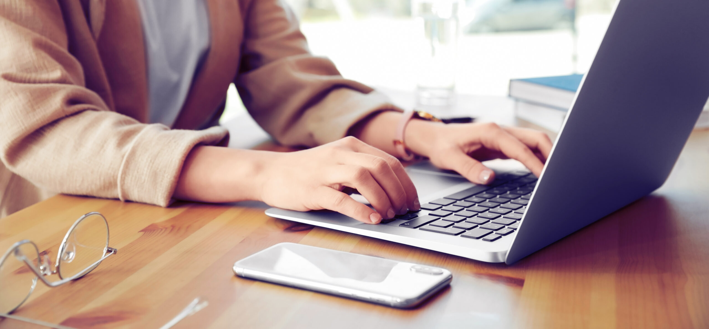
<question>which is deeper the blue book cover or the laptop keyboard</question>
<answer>The blue book cover.</answer>
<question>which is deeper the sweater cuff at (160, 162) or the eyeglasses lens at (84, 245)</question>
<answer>The sweater cuff.</answer>
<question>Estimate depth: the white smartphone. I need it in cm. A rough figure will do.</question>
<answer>About 42 cm.</answer>
